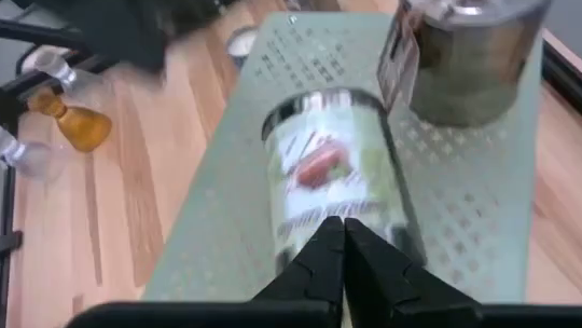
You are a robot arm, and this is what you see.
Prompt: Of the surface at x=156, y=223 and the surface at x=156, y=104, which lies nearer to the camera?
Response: The surface at x=156, y=223

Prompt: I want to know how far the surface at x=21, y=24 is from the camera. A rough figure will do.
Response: 22 inches

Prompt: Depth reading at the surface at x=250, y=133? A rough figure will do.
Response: 11 inches

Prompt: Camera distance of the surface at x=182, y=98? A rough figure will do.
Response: 21 inches

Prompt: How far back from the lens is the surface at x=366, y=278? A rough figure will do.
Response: 3 inches

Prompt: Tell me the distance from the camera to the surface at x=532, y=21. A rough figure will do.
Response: 6 inches

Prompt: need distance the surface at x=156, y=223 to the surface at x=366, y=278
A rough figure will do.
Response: 17 inches

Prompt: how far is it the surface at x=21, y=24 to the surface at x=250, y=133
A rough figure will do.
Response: 20 inches

